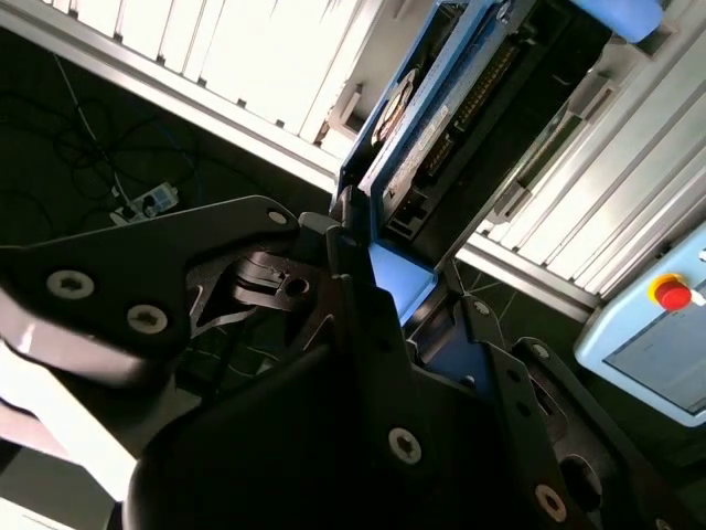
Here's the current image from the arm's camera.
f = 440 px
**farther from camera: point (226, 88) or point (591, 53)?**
Point (226, 88).

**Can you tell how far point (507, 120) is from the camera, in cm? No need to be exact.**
Roughly 12cm.

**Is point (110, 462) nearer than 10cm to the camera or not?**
Yep.

